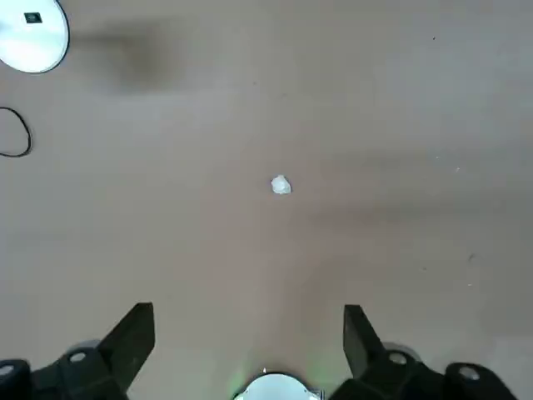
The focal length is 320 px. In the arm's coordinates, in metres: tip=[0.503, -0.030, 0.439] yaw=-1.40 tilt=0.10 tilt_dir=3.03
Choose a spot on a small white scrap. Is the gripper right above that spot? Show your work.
Small white scrap: pixel (280, 183)
Where the gripper would land: (274, 178)
Gap right in the picture: about 0.011 m
Gap up in the picture: about -0.008 m
Picture right, in the arm's axes = (cos(yaw), sin(yaw)) = (cos(-1.40), sin(-1.40)) = (0.170, -0.985)
Picture up, in the arm's axes = (-sin(yaw), cos(yaw)) = (0.985, 0.170)
Move = gap right * picture right + gap up * picture up = 0.011 * (0.170, -0.985) + (-0.008) * (0.985, 0.170) = (-0.006, -0.012) m
New position = tip + move = (0.503, -0.030) + (-0.006, -0.012) = (0.497, -0.042) m
Distance to move = sqrt((-0.006)^2 + (-0.012)^2) = 0.013 m
Lined up (within 0.02 m)? 0.013 < 0.02, so yes
